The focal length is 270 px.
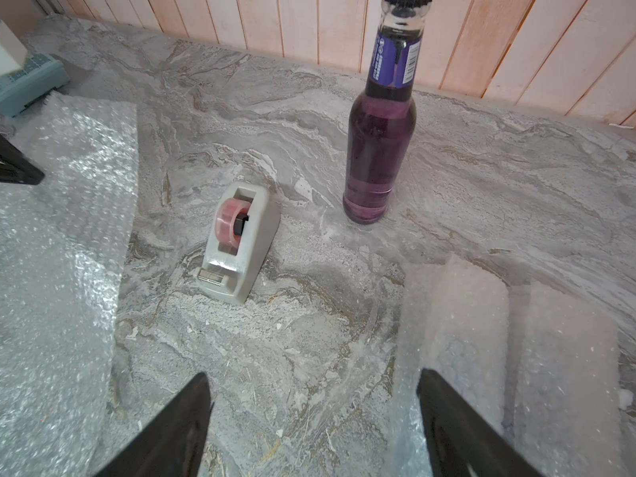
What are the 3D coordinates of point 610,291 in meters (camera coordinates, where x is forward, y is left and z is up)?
(0.278, -0.304, -0.051)

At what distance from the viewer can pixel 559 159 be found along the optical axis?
348 mm

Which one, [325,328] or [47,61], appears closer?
[325,328]

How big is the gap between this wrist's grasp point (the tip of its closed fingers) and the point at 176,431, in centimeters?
4.5

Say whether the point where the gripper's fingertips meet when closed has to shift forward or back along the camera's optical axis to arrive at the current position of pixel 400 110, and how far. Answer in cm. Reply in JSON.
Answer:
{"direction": "forward", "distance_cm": 9.5}

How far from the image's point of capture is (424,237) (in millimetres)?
314

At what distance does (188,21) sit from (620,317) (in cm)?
73.8

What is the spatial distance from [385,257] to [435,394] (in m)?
0.23

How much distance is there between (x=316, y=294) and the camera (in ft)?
0.96

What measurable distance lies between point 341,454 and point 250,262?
0.603 feet

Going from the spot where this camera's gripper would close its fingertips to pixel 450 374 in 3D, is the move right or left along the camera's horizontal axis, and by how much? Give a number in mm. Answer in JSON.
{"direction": "right", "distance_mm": 101}

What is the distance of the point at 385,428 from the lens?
24.0cm

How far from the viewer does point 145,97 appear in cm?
44.4

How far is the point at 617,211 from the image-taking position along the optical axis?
0.31 m

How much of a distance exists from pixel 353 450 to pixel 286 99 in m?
0.43

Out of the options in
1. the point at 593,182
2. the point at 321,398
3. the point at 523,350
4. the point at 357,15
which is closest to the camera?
the point at 523,350

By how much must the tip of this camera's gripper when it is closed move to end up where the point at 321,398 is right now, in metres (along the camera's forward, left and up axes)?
(0.156, -0.003, -0.090)

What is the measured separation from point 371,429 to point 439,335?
0.10 metres

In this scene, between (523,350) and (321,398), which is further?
(321,398)

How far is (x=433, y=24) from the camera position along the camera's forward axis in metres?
0.36

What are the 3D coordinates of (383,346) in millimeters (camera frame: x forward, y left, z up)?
(267, -65, -100)

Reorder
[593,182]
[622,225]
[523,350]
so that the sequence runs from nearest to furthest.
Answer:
1. [523,350]
2. [622,225]
3. [593,182]

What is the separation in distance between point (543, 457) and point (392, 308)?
0.466ft

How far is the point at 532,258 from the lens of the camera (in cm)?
29.6

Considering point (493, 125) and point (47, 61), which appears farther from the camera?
point (47, 61)

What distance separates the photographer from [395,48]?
0.507 feet

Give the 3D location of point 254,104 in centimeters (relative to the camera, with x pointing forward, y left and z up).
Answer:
(42.2, 10.1, 19.8)
